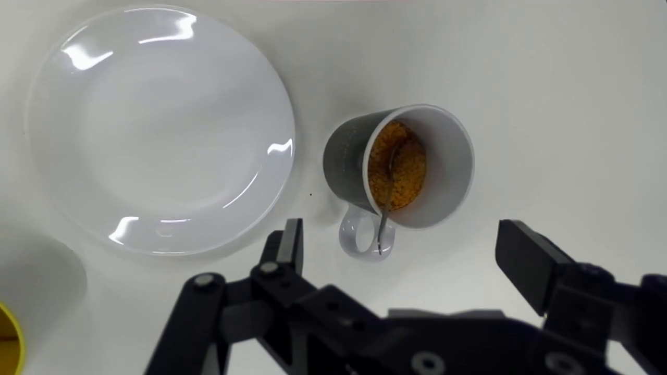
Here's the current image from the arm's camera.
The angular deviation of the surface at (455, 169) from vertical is 2 deg.
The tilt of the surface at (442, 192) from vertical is 4 deg.
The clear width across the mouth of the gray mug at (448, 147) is 8.4 cm.
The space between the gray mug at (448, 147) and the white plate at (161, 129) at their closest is 2.8 cm.
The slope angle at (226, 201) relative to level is 9 deg.
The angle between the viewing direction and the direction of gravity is 19 deg.
